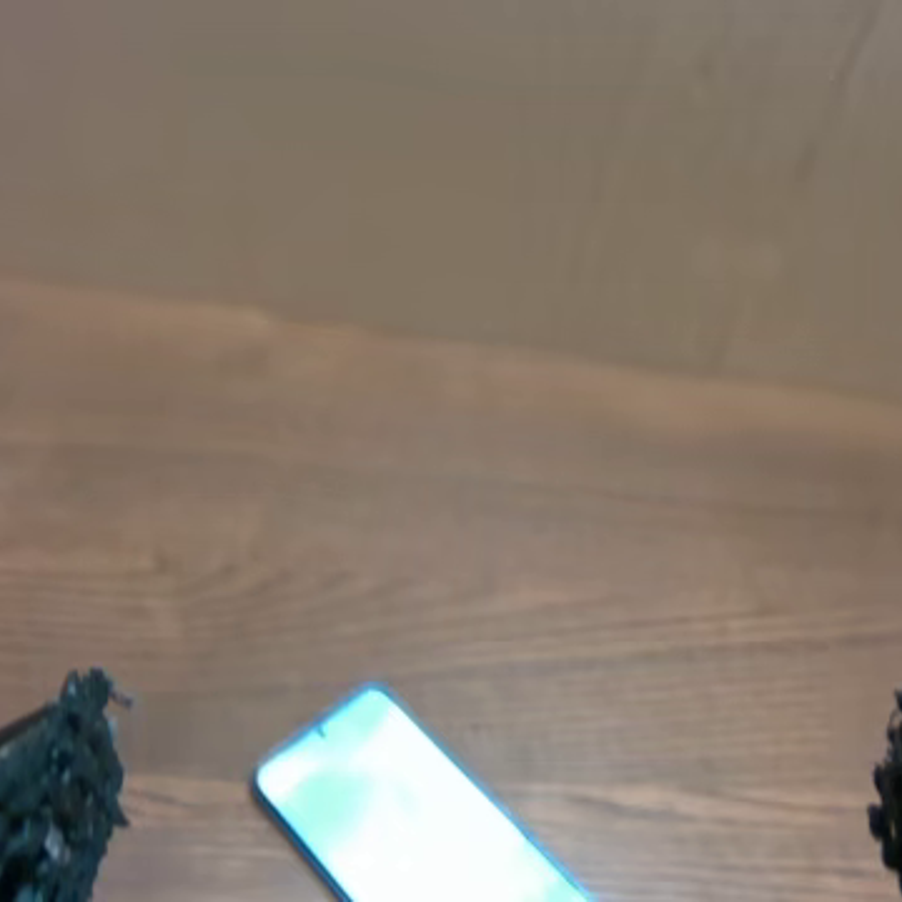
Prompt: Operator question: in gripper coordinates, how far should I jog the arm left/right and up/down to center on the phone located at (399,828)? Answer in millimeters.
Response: 48 mm to the left, 229 mm down

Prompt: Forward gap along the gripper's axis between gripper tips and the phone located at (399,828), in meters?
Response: Around 0.174 m

